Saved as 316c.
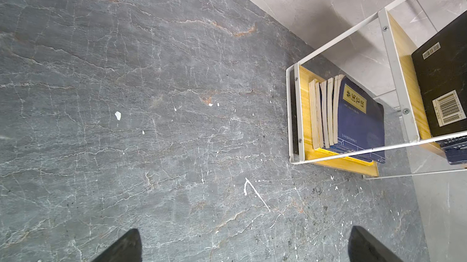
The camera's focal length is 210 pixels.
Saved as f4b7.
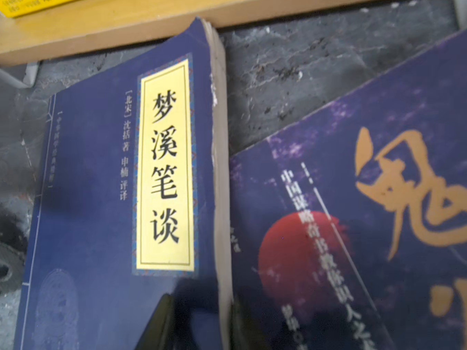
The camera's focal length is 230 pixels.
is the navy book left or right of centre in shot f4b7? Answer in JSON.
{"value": "right"}

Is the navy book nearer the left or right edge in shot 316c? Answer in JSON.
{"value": "right"}

